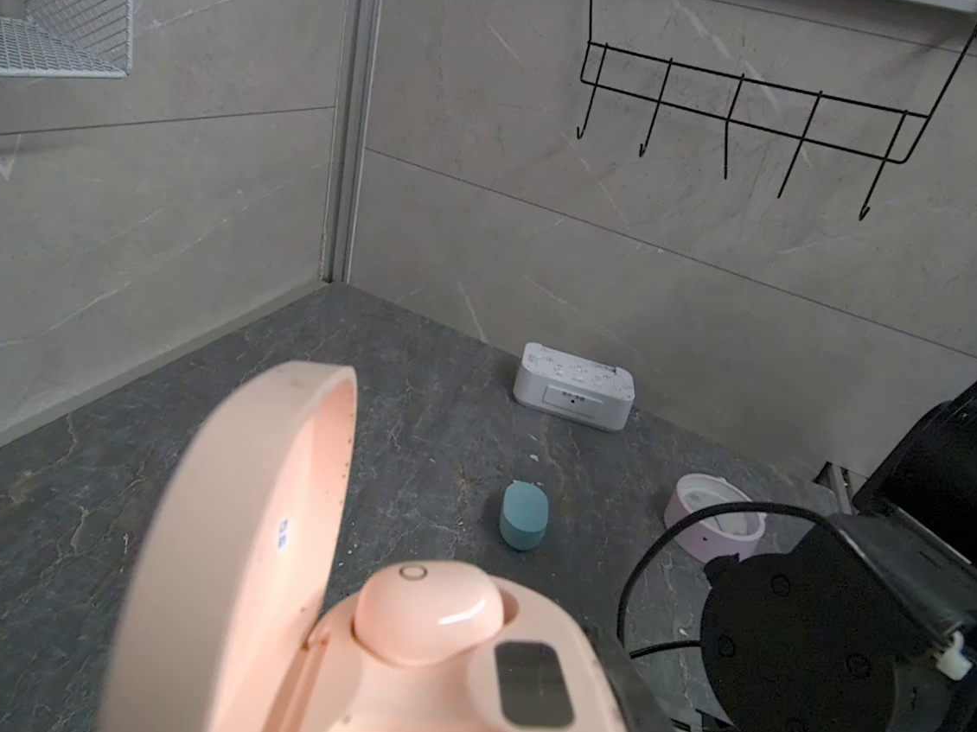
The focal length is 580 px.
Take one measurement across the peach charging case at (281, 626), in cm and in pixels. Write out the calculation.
Real span ≈ 5.6 cm
Endpoints: (118, 626), (577, 626)
Span in the image = 577 − 118 = 459 px
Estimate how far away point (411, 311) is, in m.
0.923
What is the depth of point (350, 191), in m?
0.871
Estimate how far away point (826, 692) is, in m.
0.163
